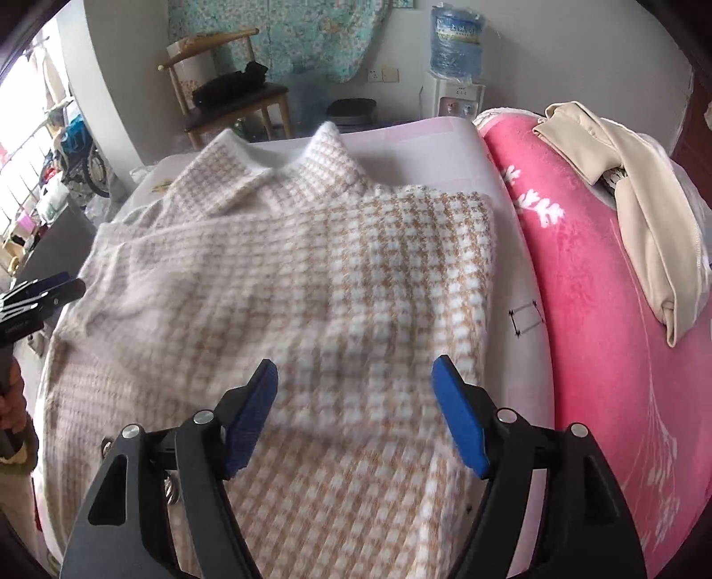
Comparing the spot at (x=432, y=260) with the spot at (x=192, y=377), the object at greater depth is the spot at (x=432, y=260).
The distance from the camera to the spot at (x=286, y=525) is 102 mm.
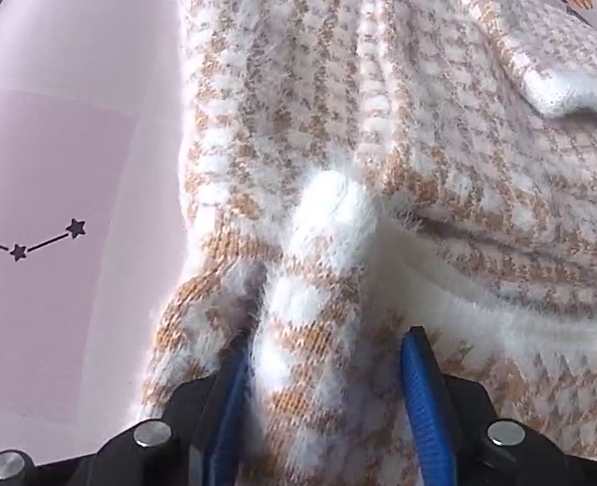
Comparing the spot at (x=305, y=101) with the spot at (x=345, y=245), the object at greater depth is the spot at (x=305, y=101).
The distance from the camera to the spot at (x=418, y=193) is 134 mm.
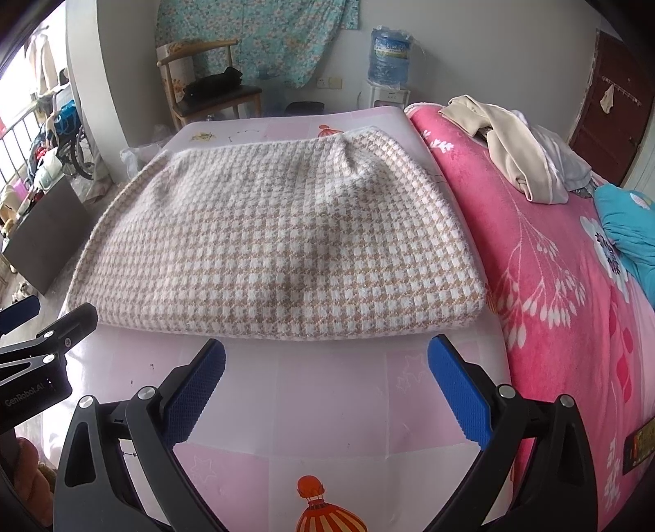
Comparing the spot at (x=222, y=155) with the spot at (x=369, y=374), the object at greater depth is the spot at (x=222, y=155).
The distance from the camera to the spot at (x=225, y=239) is 215 mm.
